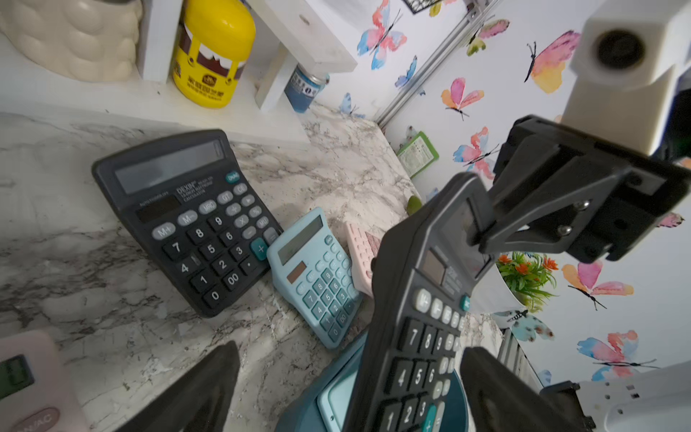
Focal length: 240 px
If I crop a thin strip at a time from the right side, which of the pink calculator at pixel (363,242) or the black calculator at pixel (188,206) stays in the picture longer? the black calculator
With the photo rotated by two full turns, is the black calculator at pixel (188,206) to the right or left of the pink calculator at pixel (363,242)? left
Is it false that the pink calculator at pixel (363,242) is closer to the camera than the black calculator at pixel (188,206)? yes
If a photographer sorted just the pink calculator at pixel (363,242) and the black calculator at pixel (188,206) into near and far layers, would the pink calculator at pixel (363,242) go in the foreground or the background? the background
